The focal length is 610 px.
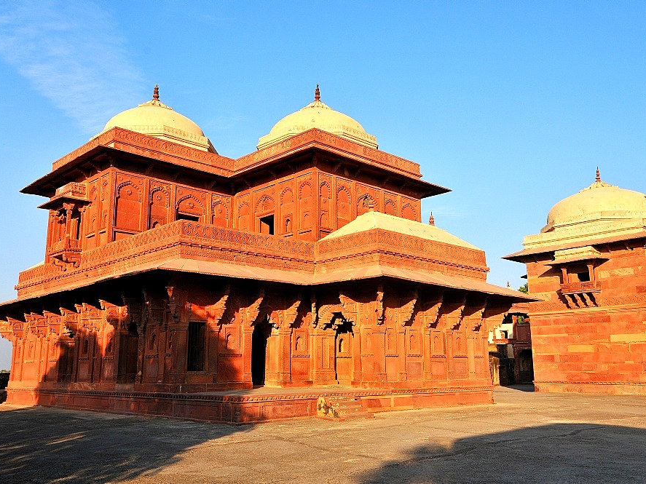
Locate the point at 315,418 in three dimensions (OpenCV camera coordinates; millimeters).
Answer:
(-168, 4080, 13972)

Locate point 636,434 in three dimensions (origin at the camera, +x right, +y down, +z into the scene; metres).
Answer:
(5.80, 3.57, 11.15)

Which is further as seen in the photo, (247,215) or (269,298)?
(247,215)

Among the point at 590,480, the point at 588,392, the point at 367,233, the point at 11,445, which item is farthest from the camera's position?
the point at 588,392

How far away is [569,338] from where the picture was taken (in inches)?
1026

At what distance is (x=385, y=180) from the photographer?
74.3 ft

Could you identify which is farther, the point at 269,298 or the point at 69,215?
the point at 69,215

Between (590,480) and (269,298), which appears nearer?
(590,480)

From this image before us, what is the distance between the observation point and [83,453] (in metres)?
9.06

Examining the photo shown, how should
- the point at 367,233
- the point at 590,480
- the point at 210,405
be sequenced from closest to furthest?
the point at 590,480 < the point at 210,405 < the point at 367,233

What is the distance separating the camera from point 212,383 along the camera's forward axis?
15709 mm

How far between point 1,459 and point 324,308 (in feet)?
34.3

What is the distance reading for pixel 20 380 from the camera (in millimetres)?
23540

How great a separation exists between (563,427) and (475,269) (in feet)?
26.4

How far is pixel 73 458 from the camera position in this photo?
8663 millimetres

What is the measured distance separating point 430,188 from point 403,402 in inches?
410

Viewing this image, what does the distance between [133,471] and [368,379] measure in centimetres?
938

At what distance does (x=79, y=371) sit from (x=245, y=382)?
6.40m

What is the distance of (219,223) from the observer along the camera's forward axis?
22660 mm

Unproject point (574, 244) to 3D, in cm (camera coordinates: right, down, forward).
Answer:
(1094, 13, 2616)

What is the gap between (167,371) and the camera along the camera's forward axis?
50.5ft

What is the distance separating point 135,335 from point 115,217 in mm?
4186

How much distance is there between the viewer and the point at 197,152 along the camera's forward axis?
2214 centimetres
